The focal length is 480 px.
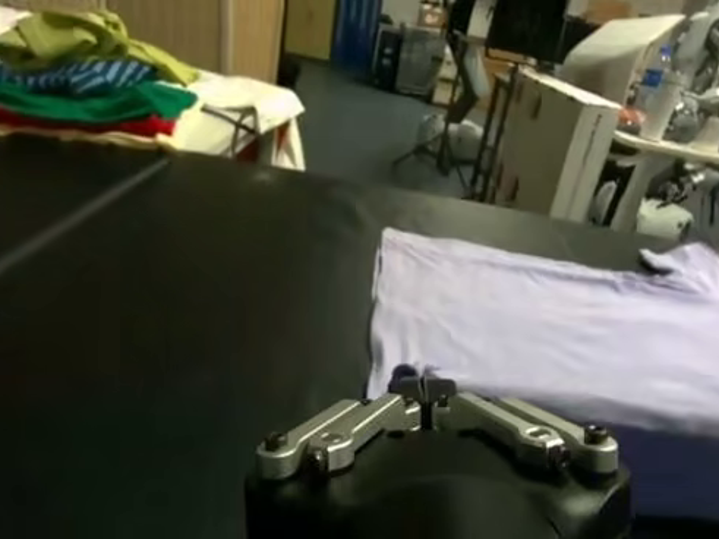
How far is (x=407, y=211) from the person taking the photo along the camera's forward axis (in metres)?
0.602

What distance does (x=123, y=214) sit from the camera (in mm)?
497

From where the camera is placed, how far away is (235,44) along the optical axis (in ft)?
6.799

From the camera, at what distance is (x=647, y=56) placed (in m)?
2.151

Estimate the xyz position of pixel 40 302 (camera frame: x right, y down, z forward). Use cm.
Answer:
(-22.7, 2.4, 36.3)

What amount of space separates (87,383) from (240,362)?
8.9 cm

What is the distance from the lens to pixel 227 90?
1045mm

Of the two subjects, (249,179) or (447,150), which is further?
(447,150)

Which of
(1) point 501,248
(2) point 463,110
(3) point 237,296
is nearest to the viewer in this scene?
(3) point 237,296

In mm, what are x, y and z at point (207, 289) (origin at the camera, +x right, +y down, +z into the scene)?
(-122, 16, 402)

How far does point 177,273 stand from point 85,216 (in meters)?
0.139

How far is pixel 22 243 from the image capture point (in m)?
0.426

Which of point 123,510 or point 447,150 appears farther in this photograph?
point 447,150

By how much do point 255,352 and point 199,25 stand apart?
2011mm

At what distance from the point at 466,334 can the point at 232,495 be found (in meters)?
0.218

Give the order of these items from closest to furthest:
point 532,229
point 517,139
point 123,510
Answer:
point 123,510, point 532,229, point 517,139

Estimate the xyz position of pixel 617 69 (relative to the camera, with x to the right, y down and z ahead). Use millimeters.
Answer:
(1284, -995, 2277)

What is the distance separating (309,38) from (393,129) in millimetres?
3612

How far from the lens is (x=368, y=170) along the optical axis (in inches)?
127.58

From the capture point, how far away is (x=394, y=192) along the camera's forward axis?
65.0 centimetres

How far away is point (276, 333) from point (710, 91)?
2.993 meters

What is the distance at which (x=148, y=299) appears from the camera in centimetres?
38.1

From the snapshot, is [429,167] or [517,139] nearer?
[517,139]
